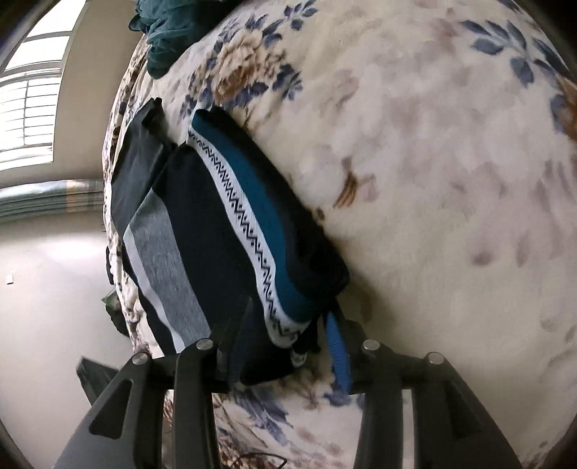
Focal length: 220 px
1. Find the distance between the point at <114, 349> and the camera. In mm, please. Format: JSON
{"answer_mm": 1226}
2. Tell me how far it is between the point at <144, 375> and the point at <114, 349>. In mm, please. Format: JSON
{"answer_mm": 1949}
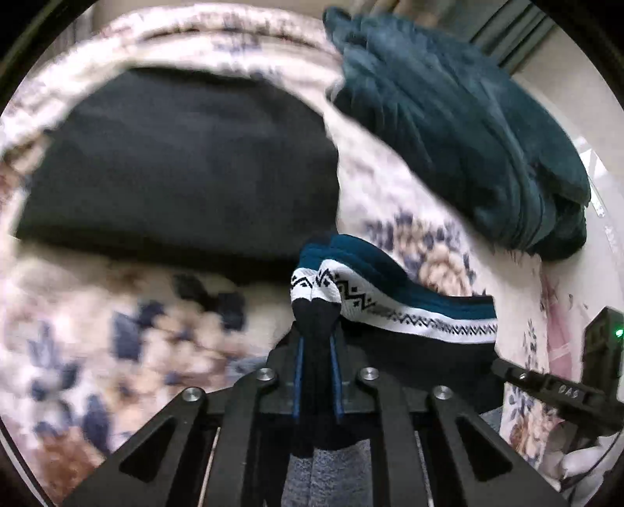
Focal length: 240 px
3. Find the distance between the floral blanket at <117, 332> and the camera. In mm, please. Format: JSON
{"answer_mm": 127}
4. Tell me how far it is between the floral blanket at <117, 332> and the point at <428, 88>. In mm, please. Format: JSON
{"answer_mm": 554}
